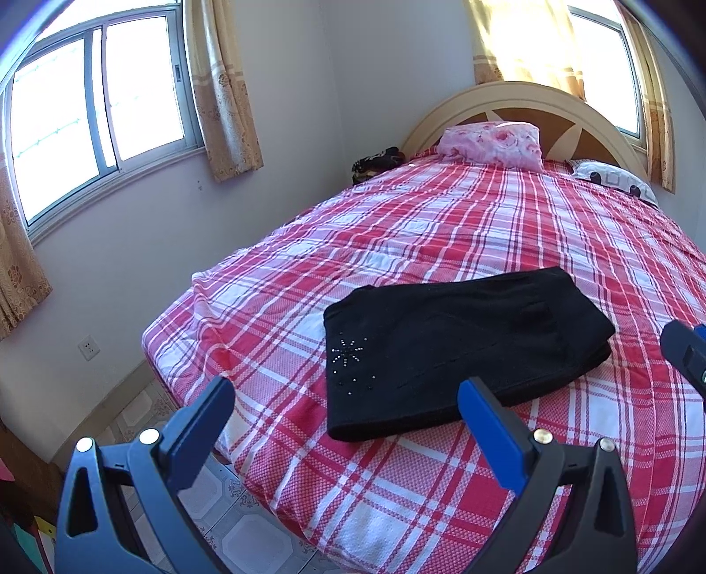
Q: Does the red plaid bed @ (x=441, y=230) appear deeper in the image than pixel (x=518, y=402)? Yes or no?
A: Yes.
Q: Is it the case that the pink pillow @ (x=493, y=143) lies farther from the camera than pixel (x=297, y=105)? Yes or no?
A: No.
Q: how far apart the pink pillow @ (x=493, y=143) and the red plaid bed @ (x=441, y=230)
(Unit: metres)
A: Straight line: 0.961 m.
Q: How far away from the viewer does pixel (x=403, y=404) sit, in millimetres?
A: 195 mm or so.
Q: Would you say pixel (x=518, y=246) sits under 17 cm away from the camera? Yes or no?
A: No.
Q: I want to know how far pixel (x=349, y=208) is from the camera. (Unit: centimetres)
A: That's 67.0 cm.
